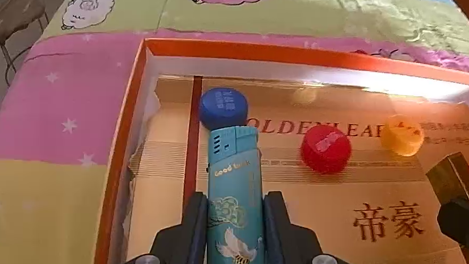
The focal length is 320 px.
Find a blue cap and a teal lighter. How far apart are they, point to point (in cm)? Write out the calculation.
Blue cap: at (223, 107), depth ~ 19.2 cm
Teal lighter: at (235, 213), depth ~ 11.8 cm
Gap across the image ~ 4.3 cm
Depth gap = 19.2 - 11.8 = 7.4 cm
Total distance = sqrt(gap across the image**2 + depth gap**2) = sqrt(4.3**2 + 7.4**2) = 8.6 cm
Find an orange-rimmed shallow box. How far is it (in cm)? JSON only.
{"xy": [120, 130], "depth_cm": 15.7}
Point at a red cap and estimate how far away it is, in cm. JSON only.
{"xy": [325, 149], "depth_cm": 17.8}
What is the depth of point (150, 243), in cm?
14.7
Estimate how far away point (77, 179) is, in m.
0.166
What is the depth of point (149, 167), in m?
0.174
